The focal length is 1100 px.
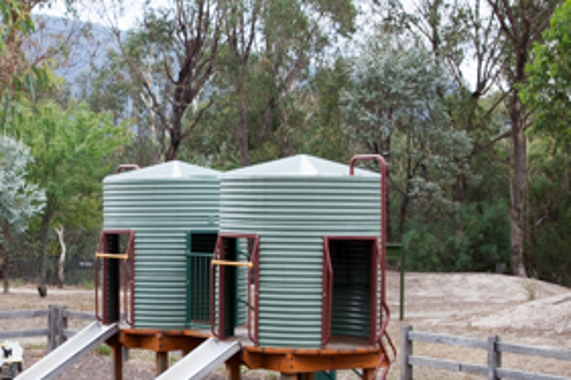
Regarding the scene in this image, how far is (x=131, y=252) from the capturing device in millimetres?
12571

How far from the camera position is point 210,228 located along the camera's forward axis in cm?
1264

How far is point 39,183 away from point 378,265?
2612 centimetres

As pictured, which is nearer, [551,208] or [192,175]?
[192,175]

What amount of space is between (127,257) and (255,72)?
3800cm

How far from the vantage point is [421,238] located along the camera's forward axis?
44.9 m

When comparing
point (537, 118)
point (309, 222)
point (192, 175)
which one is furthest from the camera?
point (537, 118)

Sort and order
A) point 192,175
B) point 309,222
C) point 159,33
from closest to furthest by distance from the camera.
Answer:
point 309,222, point 192,175, point 159,33

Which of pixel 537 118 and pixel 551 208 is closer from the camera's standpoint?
pixel 537 118

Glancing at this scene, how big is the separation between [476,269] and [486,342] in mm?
31031

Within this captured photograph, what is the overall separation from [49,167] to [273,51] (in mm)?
16750

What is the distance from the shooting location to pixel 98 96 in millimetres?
49207

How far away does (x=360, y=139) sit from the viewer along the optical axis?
147 feet

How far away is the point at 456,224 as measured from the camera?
4576 centimetres

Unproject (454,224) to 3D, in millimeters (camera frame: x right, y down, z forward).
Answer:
(6675, 1411, 45816)

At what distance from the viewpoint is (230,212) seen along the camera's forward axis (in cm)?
1117

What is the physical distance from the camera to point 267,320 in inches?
424

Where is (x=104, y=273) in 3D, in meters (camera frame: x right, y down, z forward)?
(-2.17, 1.00, 13.10)

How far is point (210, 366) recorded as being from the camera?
1030 centimetres

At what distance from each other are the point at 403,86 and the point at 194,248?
30188 millimetres

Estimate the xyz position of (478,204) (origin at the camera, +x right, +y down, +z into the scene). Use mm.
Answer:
(7698, 600, 46308)

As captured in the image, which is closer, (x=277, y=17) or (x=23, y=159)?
(x=23, y=159)

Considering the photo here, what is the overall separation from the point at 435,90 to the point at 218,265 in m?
33.3
